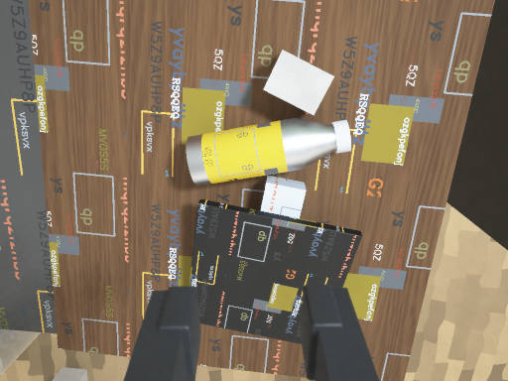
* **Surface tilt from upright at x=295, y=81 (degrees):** 90
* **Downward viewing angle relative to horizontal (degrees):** 73
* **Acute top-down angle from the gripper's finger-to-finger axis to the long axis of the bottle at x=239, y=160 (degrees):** 10
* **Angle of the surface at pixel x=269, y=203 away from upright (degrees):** 90
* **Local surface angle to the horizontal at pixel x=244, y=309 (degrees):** 12
